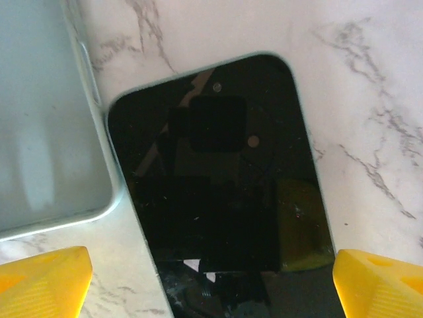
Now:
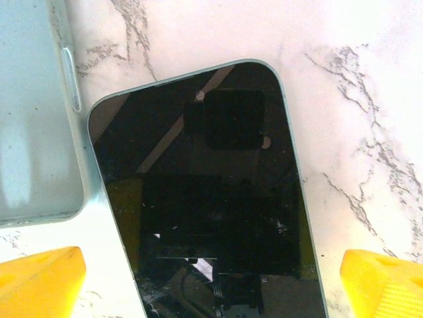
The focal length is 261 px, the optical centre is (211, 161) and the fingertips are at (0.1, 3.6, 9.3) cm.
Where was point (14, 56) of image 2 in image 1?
[29, 57]
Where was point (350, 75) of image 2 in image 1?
[356, 49]
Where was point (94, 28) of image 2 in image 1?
[107, 22]
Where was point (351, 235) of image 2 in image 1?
[370, 202]
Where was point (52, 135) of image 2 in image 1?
[73, 133]
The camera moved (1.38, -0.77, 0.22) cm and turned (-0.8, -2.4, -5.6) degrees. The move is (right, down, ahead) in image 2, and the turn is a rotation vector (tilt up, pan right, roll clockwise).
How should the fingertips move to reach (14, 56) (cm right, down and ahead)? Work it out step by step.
Same point in image 1: (29, 57)
Lens distortion: small
With the camera's turn undone = (29, 57) rotated by (0.8, 2.4, 5.6) degrees = (55, 39)
Disparity in x = 55 − 14 = 41 px
Pixels from centre = 55 − 211 = -156 px
Depth = (focal length × move right − pixels from centre × move ahead) ÷ disparity = (261 × 1.38 − (-156) × 0.22) ÷ 41 = (360.18 − (-34.32)) ÷ 41 = 394.5 ÷ 41 = 9.6 cm
Right of the camera = (x − centre x) × depth ÷ focal length = (14 − 211) × 9.6 ÷ 261 = -7.2 cm
Down from the camera = (y − centre y) × depth ÷ focal length = (56 − 161) × 9.6 ÷ 261 = -3.9 cm
From the fingertips = (right, down, depth) − fingertips = (-7.2, -3.9, 9.6) − (0.1, 3.6, 9.3) = (-7.3, -7.5, 0.3) cm
If I closed now, would that point be between the fingertips? no
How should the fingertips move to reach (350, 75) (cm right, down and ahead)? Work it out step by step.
Same point in image 1: (356, 49)
Lens distortion: small
With the camera's turn undone = (356, 49) rotated by (0.8, 2.4, 5.6) degrees = (382, 57)
Disparity in x = 382 − 350 = 32 px
Pixels from centre = 382 − 211 = 171 px
Depth = (focal length × move right − pixels from centre × move ahead) ÷ disparity = (261 × 1.38 − 171 × 0.22) ÷ 32 = (360.18 − 37.62) ÷ 32 = 322.56 ÷ 32 = 10.1 cm
Right of the camera = (x − centre x) × depth ÷ focal length = (350 − 211) × 10.1 ÷ 261 = 5.4 cm
Down from the camera = (y − centre y) × depth ÷ focal length = (75 − 161) × 10.1 ÷ 261 = -3.3 cm
From the fingertips = (right, down, depth) − fingertips = (5.4, -3.3, 10.1) − (0.1, 3.6, 9.3) = (5.3, -6.9, 0.8) cm
If I closed now, would that point be between the fingertips? no
